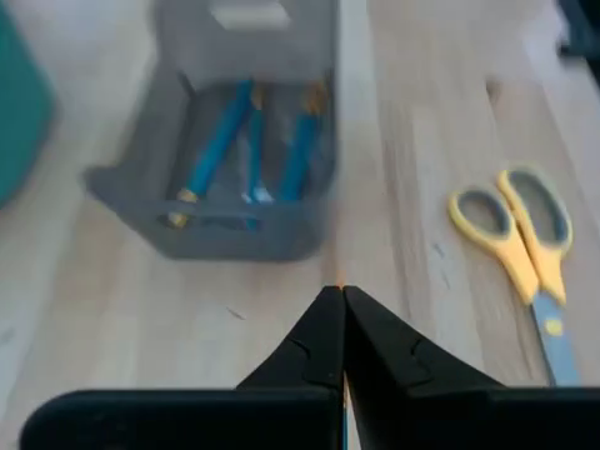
is the spot at (x=463, y=88) further away than 0.5 metres from cam
Answer yes or no. No.
From this vantage point, how far off is the spot at (x=350, y=429)? 0.219 metres.
What is the distance between the camera and the spot at (x=208, y=80)? 0.363 metres.
Which is further into the scene, the spot at (x=406, y=28) or the spot at (x=584, y=95)? The spot at (x=406, y=28).
How far apart are the spot at (x=133, y=98) and the spot at (x=208, y=80) in real space, point to point? 0.069 metres.
